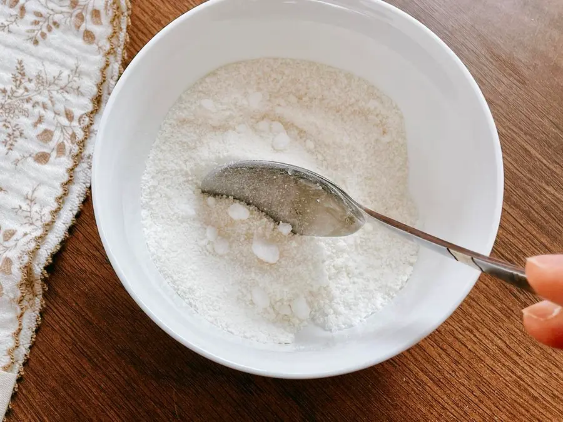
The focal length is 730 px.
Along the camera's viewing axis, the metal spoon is 275 millimetres out.
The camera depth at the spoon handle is 226 millimetres.
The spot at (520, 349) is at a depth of 286 millimetres.
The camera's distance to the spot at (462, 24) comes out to 298 millimetres.
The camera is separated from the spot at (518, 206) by 291 millimetres.
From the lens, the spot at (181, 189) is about 285 millimetres away.
